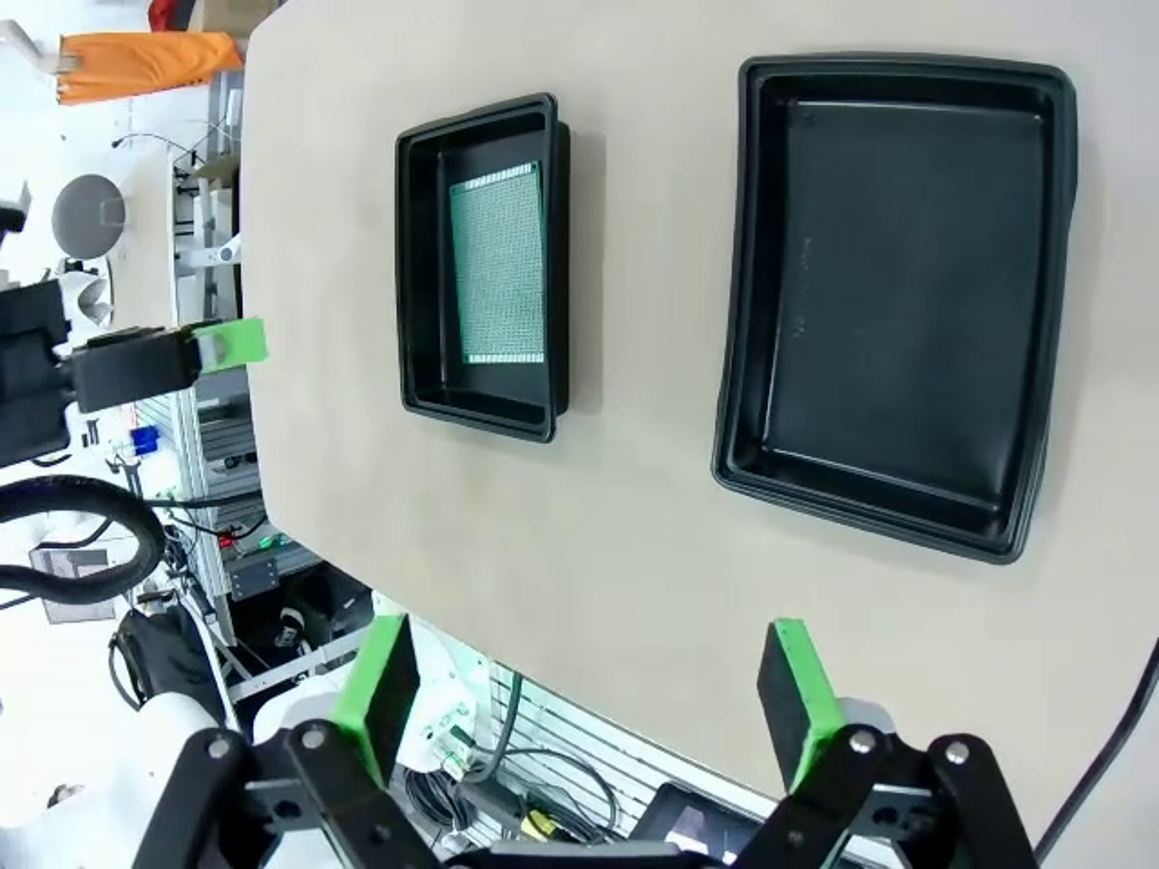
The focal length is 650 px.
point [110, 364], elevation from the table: 230 mm
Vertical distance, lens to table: 280 mm
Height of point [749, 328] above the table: 28 mm
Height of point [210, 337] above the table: 176 mm
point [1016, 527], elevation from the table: 30 mm
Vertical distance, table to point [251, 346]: 155 mm
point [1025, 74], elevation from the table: 27 mm
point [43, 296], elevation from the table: 259 mm
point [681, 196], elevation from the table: 0 mm
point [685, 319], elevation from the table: 0 mm
